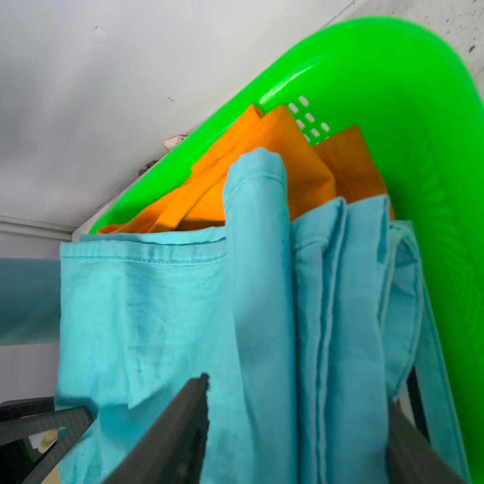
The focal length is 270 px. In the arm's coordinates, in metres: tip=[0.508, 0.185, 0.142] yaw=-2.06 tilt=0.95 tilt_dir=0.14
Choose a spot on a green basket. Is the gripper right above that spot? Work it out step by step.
Green basket: at (374, 74)
Spot straight below the gripper: (390, 356)
Offset right in the picture ≈ 0.032 m, ignoring height (the point only appears left of the landing spot because of the viewpoint)
Offset up in the picture ≈ 0.133 m
Picture right, in the arm's axes = (cos(yaw), sin(yaw)) = (cos(-2.06), sin(-2.06)) = (-0.470, -0.883)
Picture up, in the arm's axes = (-sin(yaw), cos(yaw)) = (0.883, -0.470)
Move = offset right × picture right + offset up × picture up = 0.032 × (-0.470, -0.883) + 0.133 × (0.883, -0.470) = (0.102, -0.091) m
New position = tip + move = (0.508, 0.185) + (0.102, -0.091) = (0.610, 0.094) m
Length of the move = √(0.102² + (-0.091)²) = 0.137 m
Lined up (within 0.02 m)? 0.137 ≥ 0.02, so no
